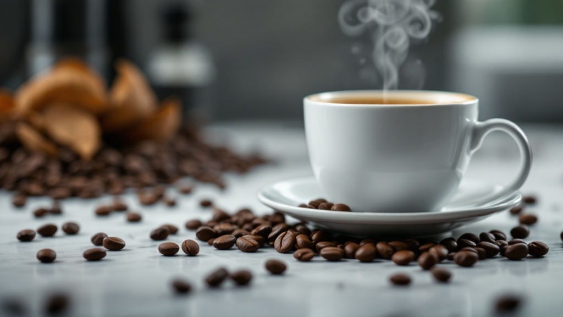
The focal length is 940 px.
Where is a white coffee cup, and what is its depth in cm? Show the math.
Pixel: (398, 148)
Edge pixels: (308, 146), (530, 149)
Apparent size = sqrt((530 - 308)^2 + (149 - 146)^2) = 222 px
Actual size ≈ 11.8 cm
Distance = focal length * actual size / apparent size = 940 * 11.8 / 222 = 50.0 cm
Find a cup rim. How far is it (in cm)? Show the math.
Pixel: (379, 93)
Edge pixels: (304, 98), (476, 98)
Apparent size = 476 - 304 = 172 px
Actual size ≈ 9.9 cm
Distance = focal length * actual size / apparent size = 940 * 9.9 / 172 = 54.1 cm
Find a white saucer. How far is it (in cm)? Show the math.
Pixel: (388, 222)
Edge pixels: (258, 197), (517, 204)
Apparent size = sqrt((517 - 258)^2 + (204 - 197)^2) = 259 px
Actual size ≈ 13.3 cm
Distance = focal length * actual size / apparent size = 940 * 13.3 / 259 = 48.3 cm
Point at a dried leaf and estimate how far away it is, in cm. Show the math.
Pixel: (64, 88)
Edge pixels: (17, 92), (104, 85)
Apparent size = sqrt((104 - 17)^2 + (92 - 85)^2) = 87 px
Actual size ≈ 6.6 cm
Distance = focal length * actual size / apparent size = 940 * 6.6 / 87 = 71.3 cm
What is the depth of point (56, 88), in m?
0.693
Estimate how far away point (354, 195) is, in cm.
50.6
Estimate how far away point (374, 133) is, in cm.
48.9
